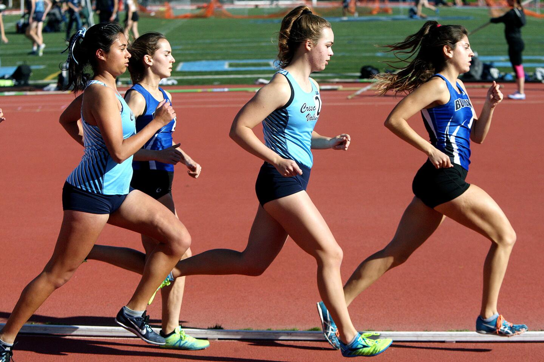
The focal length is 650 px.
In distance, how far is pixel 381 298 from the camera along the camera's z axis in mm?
4465

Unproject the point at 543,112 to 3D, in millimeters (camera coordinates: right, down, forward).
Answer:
(4757, -1195, 11430)

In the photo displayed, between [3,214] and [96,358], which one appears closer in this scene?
[96,358]

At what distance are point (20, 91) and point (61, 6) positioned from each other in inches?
714

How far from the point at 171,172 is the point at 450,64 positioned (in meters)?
1.78

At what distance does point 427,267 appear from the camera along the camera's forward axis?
5.00 meters

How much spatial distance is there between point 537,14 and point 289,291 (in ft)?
129

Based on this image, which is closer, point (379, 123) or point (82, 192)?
point (82, 192)

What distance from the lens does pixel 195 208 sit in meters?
6.57

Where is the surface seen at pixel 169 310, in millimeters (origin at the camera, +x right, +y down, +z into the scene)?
(-599, 758, 3809)

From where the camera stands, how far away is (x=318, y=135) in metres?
4.02

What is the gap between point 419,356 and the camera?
144 inches

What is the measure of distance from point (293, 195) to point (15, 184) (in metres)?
5.09

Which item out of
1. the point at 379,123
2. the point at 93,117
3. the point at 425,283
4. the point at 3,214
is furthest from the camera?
the point at 379,123

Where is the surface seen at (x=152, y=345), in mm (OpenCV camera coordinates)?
(-715, 990, 3914)

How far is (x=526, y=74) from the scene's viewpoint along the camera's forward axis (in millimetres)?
16031

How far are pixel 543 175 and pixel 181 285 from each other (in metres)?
5.28

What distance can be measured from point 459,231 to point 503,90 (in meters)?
9.29

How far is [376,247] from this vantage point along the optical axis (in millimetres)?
5465

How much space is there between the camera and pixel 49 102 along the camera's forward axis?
13492mm

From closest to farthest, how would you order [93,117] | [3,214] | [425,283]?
[93,117] < [425,283] < [3,214]

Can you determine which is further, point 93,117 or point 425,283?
point 425,283

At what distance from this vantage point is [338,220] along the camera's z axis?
6180 mm
